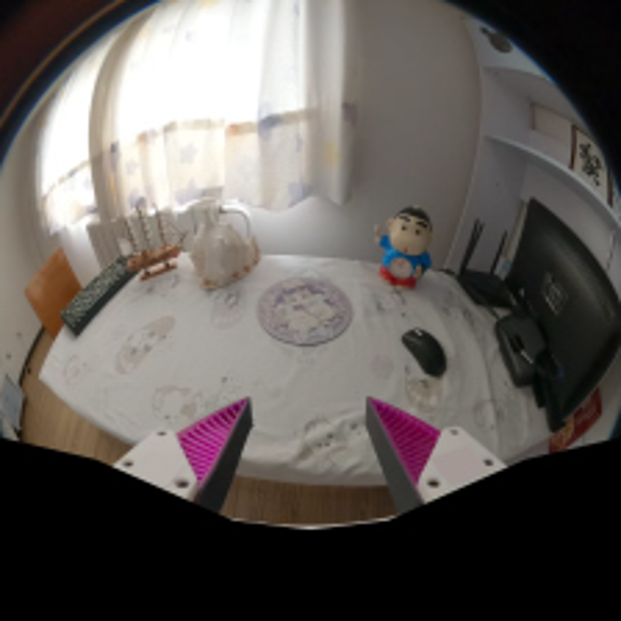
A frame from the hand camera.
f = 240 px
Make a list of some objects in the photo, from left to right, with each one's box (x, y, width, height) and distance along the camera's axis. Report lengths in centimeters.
1. wooden sailboat model: [125, 200, 61, 80], 59.9 cm
2. round purple placemat: [258, 277, 94, 70], 56.9 cm
3. cartoon boy figurine: [374, 205, 58, 83], 53.6 cm
4. black computer mouse: [402, 327, 44, 50], 47.5 cm

